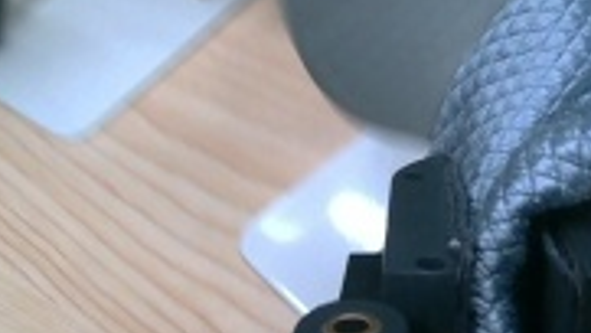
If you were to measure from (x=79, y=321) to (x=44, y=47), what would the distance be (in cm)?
13.8

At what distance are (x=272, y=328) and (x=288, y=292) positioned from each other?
0.012 m

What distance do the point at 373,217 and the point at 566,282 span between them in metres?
0.145

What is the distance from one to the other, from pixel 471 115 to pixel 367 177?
125 mm

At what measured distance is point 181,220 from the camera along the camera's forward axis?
240 mm

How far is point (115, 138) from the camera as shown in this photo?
27.2 centimetres

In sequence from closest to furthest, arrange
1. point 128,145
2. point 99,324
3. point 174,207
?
point 99,324 < point 174,207 < point 128,145

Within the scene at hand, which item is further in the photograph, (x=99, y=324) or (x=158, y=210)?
(x=158, y=210)

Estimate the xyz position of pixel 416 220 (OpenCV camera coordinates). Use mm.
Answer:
(15, 7, 88)

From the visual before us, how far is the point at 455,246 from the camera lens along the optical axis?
0.081 metres

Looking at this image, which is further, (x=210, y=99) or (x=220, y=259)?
(x=210, y=99)

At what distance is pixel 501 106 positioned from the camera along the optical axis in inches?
3.90

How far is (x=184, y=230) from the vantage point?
0.237 m

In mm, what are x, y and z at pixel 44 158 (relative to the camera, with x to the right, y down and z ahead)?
(-88, -2, 276)

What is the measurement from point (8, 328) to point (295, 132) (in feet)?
0.351

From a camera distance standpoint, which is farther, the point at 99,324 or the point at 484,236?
the point at 99,324

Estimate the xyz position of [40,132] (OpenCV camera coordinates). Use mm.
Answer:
(-92, -12, 285)

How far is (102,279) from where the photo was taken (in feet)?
0.766

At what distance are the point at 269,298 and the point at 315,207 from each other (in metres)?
0.034

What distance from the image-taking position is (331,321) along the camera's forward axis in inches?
2.90

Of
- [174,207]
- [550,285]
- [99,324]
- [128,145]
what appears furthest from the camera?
[128,145]

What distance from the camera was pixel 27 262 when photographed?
245 millimetres

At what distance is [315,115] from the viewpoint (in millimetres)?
254
